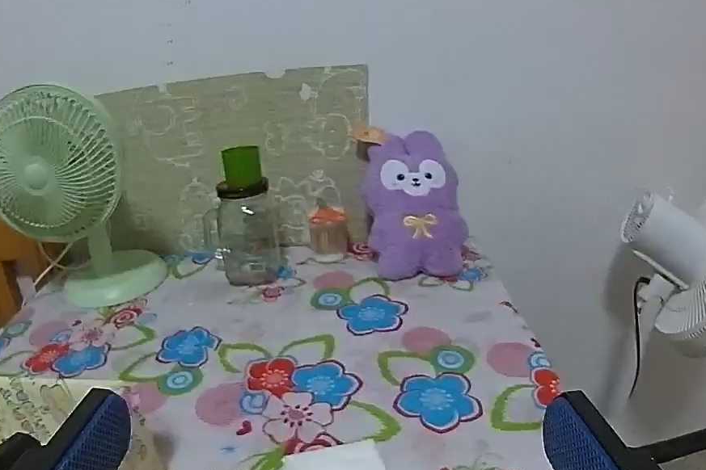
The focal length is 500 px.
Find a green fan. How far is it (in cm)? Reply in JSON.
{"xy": [49, 160], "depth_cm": 53.4}
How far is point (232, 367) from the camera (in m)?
0.509
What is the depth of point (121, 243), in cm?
82.7
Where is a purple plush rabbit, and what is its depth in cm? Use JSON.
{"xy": [409, 185], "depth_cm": 68.1}
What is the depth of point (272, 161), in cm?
77.6
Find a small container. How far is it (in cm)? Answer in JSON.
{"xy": [243, 240], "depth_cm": 67.2}
